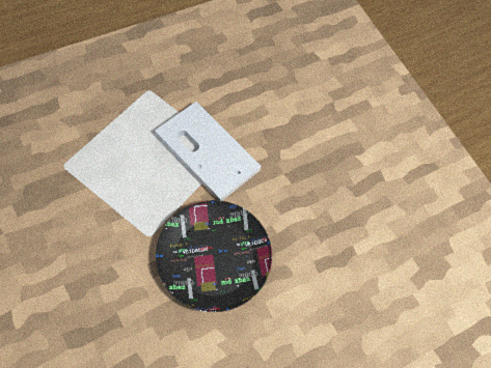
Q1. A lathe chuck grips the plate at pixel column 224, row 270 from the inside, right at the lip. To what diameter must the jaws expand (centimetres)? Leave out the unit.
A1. 21.9

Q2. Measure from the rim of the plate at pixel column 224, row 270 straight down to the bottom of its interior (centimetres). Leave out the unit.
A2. 2.3

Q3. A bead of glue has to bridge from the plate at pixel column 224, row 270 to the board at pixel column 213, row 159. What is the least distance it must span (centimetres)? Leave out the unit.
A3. 0.7

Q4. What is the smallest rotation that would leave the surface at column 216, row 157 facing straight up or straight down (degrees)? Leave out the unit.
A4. 0

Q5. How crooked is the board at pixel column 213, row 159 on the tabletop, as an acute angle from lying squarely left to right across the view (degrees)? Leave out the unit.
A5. 47

